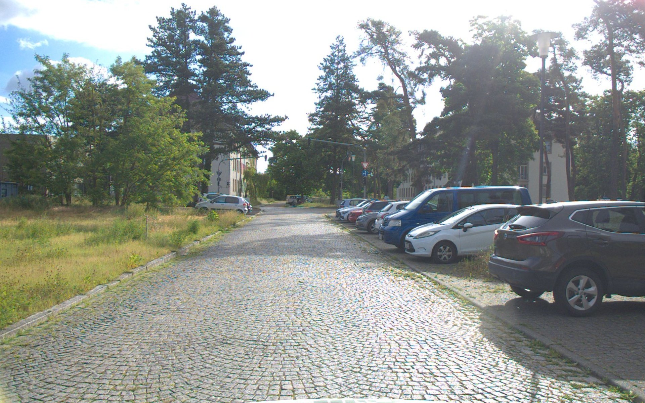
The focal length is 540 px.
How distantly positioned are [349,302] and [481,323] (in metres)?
1.87

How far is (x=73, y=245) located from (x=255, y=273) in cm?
602

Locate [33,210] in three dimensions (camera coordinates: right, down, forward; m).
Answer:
(-18.02, 0.69, 33.20)

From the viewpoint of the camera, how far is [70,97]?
38531 millimetres

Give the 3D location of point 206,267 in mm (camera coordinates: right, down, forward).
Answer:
(-2704, 1481, 12083)

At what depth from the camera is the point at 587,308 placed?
7.65 m

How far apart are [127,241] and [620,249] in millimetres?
12054

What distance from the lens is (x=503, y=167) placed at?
177 feet

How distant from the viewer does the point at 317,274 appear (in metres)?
10.9

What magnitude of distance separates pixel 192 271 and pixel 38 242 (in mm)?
5560

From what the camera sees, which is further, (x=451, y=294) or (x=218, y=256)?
(x=218, y=256)

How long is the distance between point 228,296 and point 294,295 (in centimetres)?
103

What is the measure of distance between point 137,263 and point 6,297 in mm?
4525

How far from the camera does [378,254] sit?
16.5 metres

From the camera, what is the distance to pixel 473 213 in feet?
47.0

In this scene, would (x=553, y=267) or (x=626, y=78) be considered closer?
(x=553, y=267)

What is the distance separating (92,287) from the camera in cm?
883

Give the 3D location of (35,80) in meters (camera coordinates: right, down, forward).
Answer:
(-18.74, -7.24, 34.81)

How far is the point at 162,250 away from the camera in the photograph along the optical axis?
14048 mm

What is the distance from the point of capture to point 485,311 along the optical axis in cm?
819

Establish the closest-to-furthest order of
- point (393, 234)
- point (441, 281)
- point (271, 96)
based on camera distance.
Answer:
point (441, 281) < point (393, 234) < point (271, 96)

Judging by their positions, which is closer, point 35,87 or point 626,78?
point 35,87

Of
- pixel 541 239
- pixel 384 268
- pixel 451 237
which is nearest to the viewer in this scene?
pixel 541 239
